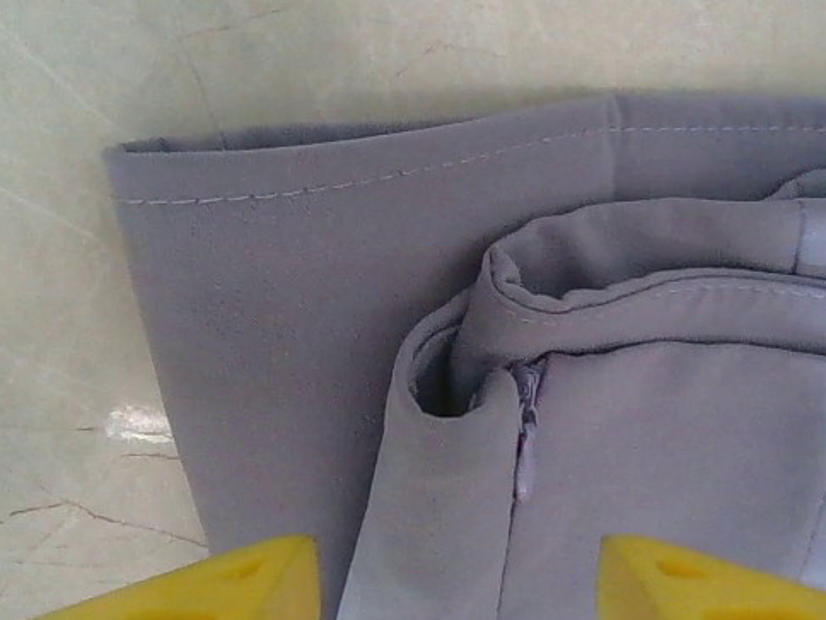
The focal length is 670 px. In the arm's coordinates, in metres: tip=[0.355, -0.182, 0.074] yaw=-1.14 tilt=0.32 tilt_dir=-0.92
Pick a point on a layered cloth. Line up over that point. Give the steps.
Layered cloth: at (685, 417)
Going straight down, the gripper lands at: (406, 460)
Offset right in the image ≈ 0.061 m
Offset up in the image ≈ -0.005 m, ignoring height (the point only appears above the landing spot because of the viewpoint)
Image right, in the arm's axes = (cos(yaw), sin(yaw)) = (cos(-1.14), sin(-1.14)) = (0.418, -0.909)
Image up, in the arm's axes = (-sin(yaw), cos(yaw)) = (0.909, 0.418)
Move = offset right × image right + offset up × image up = 0.061 × (0.418, -0.909) + (-0.005) × (0.909, 0.418) = (0.021, -0.058) m
Goal = tip + move = (0.355, -0.182) + (0.021, -0.058) = (0.376, -0.240) m
Length of the move = √(0.021² + (-0.058)²) = 0.062 m
Already lined up (within 0.02 m)? 0.062 ≥ 0.02, so no
